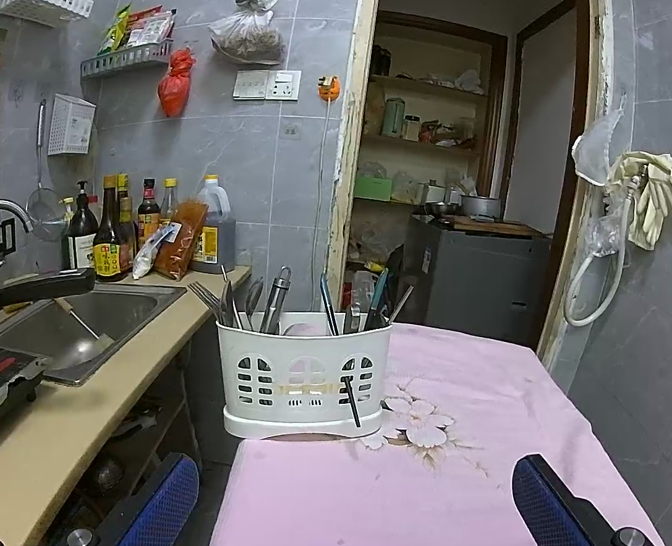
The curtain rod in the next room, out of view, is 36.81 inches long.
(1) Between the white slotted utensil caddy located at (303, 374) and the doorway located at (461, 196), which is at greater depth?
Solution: The doorway.
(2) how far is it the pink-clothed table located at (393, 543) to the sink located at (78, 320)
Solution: About 807 millimeters.
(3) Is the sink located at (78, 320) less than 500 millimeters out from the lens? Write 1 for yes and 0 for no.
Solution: 0
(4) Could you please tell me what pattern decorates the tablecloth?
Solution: A floral design
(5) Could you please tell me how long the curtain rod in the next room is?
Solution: The curtain rod in the next room is 36.81 inches long.
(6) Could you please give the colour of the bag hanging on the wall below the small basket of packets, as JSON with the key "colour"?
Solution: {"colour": "red"}
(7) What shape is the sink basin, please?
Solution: The sink basin is roughly rectangular.
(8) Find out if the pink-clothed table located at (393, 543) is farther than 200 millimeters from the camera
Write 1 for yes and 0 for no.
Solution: 1
